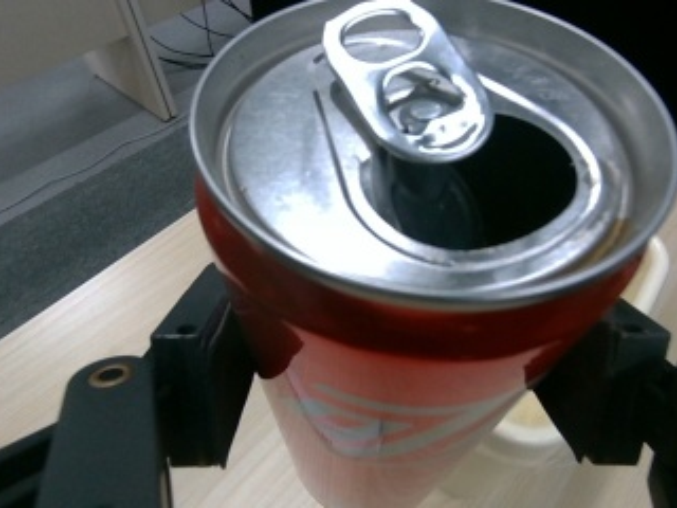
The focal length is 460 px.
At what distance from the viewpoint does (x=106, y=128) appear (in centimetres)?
171.9

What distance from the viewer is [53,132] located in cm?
172.1

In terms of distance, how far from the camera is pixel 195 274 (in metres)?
0.430

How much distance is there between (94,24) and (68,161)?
465 mm

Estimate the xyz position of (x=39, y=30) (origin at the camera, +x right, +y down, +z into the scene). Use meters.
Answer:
(-0.852, -0.636, 1.323)

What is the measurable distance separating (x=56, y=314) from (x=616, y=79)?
45.2 centimetres

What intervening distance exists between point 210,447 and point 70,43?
167.5cm

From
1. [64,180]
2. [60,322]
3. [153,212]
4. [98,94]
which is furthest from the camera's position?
[98,94]

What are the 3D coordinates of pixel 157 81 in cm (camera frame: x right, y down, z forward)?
(-64.0, -61.1, 164.0)

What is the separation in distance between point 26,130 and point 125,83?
0.399 meters

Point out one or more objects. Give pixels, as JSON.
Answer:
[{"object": "open can", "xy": [411, 286]}]

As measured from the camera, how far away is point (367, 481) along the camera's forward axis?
0.096 meters

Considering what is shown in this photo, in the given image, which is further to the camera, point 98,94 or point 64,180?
point 98,94

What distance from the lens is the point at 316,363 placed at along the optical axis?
0.207 ft

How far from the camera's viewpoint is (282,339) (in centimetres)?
6.4

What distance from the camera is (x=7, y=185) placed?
1.541 meters

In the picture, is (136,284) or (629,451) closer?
(629,451)

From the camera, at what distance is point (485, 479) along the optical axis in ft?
0.843
